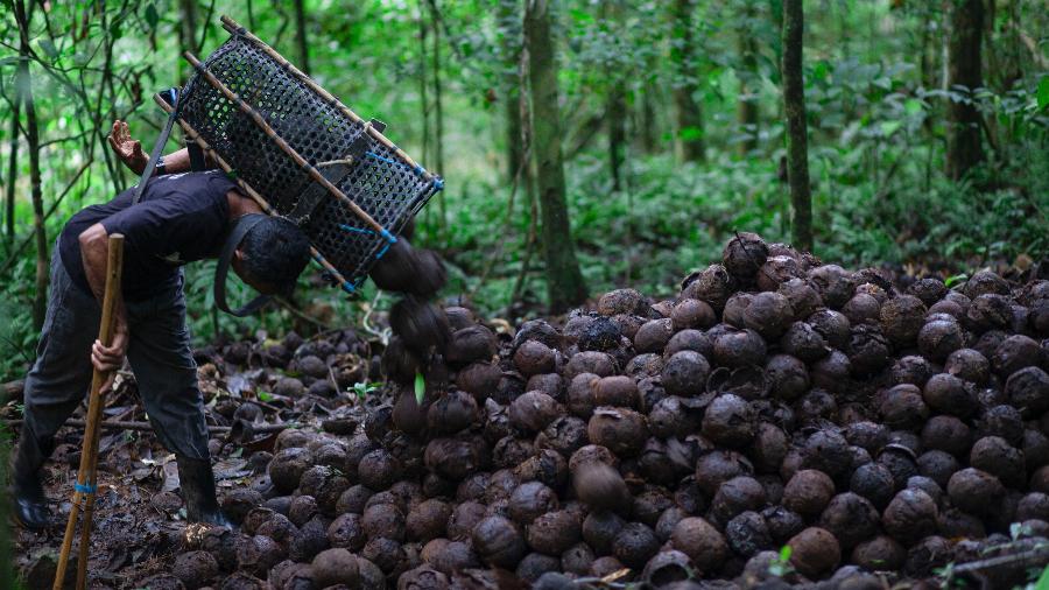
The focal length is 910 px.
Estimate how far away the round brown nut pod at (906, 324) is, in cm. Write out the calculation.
Endpoints: (903, 294), (903, 347)
Physical size: about 23.5 cm
Size in pixels = 347 - 294 = 53 px
Depth = focal length * physical size / size in pixels = 910 * 23.5 / 53 = 403.5 cm
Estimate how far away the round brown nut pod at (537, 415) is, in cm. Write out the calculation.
Endpoints: (508, 411), (560, 411)
Physical size: about 22.9 cm
Size in pixels = 560 - 508 = 52 px
Depth = focal length * physical size / size in pixels = 910 * 22.9 / 52 = 400.8 cm
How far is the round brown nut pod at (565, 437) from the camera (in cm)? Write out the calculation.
Endpoints: (542, 448), (580, 418)
Physical size: about 20.5 cm
Size in pixels = sqrt((580 - 542)^2 + (448 - 418)^2) = 48 px
Depth = focal length * physical size / size in pixels = 910 * 20.5 / 48 = 388.6 cm
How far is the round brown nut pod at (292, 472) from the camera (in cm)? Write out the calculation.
Endpoints: (304, 448), (277, 490)
Physical size: about 25.2 cm
Size in pixels = sqrt((304 - 277)^2 + (490 - 448)^2) = 50 px
Depth = focal length * physical size / size in pixels = 910 * 25.2 / 50 = 458.6 cm
